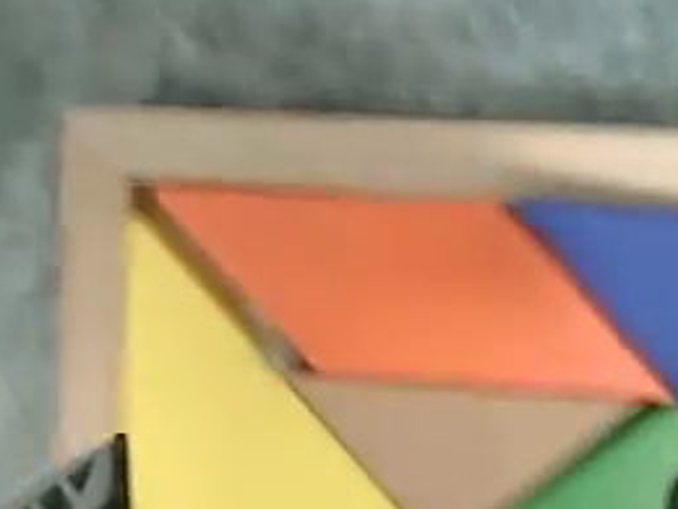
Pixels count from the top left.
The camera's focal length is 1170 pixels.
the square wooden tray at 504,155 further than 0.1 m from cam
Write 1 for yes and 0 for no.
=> 1
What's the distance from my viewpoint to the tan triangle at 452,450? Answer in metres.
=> Roughly 0.164 m
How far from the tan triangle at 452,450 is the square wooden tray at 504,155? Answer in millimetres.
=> Roughly 41 mm
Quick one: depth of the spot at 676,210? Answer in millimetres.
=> Roughly 157 mm
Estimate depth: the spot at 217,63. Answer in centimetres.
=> Roughly 17.0 cm
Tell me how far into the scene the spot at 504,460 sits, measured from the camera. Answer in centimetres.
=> Roughly 16.3 cm
